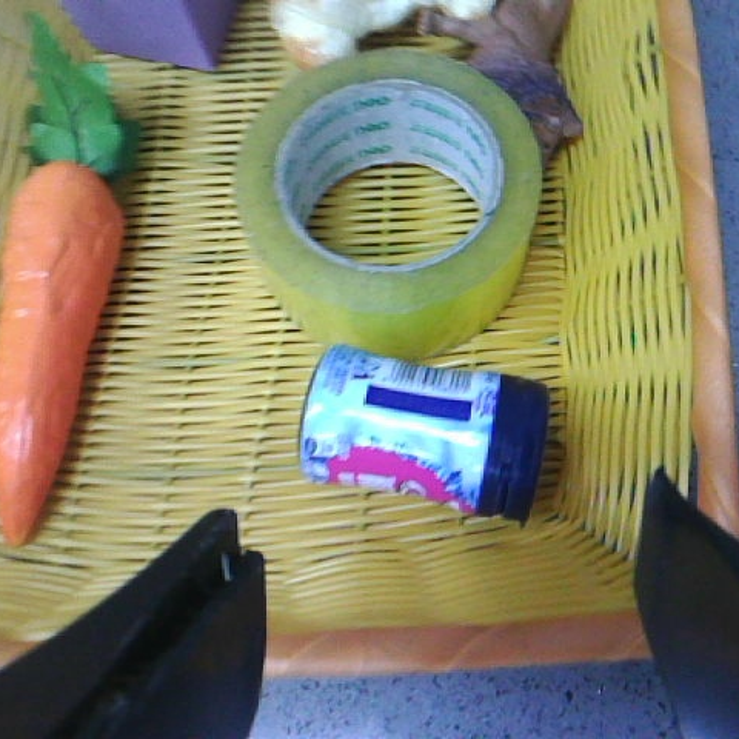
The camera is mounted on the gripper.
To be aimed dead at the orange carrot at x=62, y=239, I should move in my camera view up.
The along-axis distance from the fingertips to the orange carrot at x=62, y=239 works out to 181 mm.
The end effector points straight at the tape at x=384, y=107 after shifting 22 mm to the left and 56 mm up.
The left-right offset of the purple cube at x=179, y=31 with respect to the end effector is 111 mm to the left.
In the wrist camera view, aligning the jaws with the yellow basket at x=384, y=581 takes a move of 18 mm to the left and 82 mm down.
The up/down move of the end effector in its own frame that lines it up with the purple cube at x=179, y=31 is 84 mm up.
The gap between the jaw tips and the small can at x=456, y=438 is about 121 mm.
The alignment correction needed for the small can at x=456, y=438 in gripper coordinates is 5 mm to the right and 38 mm down.
